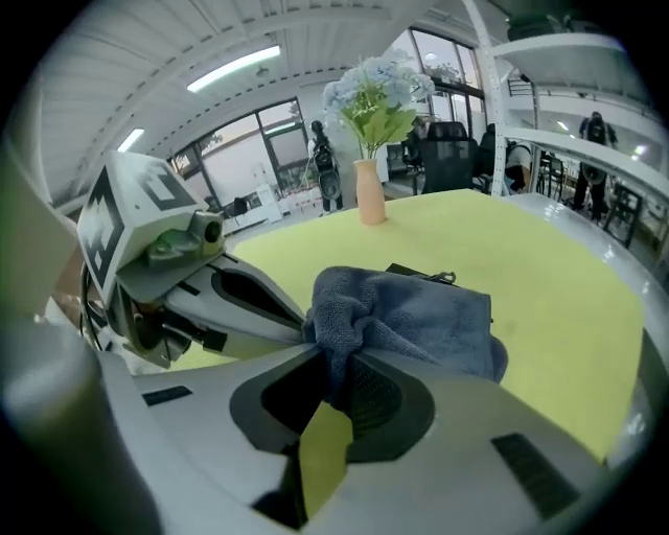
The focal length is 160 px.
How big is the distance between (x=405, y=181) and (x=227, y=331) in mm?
3792

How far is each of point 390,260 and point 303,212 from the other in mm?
3484

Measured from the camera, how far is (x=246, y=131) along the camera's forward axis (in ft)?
8.69

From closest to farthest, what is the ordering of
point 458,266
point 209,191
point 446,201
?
point 458,266, point 446,201, point 209,191

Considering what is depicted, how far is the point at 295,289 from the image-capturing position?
0.22 meters

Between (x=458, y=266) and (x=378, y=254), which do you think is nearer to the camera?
(x=458, y=266)

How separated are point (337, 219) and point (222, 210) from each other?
4.38 metres

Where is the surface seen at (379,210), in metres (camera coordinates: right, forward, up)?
(0.095, 0.315, 0.120)

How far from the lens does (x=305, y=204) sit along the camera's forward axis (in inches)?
137.80

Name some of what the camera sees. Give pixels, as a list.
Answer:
- cloth [417,312]

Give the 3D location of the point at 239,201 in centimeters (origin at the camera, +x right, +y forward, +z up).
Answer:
(-231.8, 337.1, 162.5)

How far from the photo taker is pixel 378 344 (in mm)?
91

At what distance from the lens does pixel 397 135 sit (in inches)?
8.34

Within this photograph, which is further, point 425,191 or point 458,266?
point 425,191

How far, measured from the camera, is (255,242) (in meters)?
0.42

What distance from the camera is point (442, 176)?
1.15m

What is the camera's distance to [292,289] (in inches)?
8.88

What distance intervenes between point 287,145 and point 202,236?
4.16 meters
